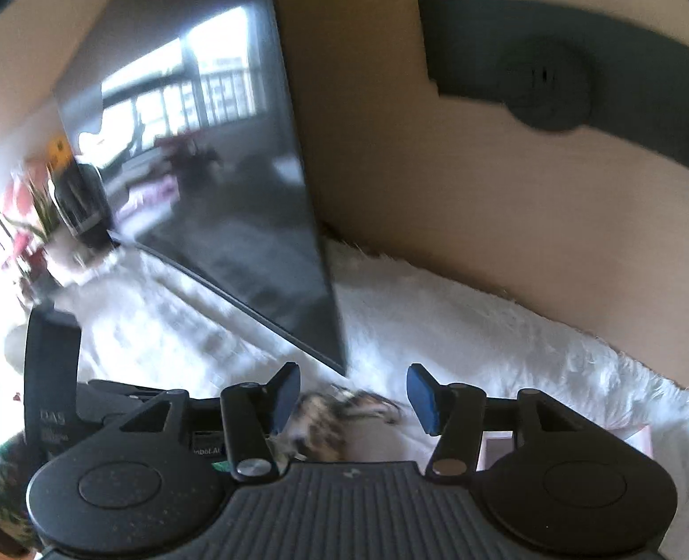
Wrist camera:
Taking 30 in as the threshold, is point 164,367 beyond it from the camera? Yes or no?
No.

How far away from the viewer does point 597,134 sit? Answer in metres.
0.156 m.

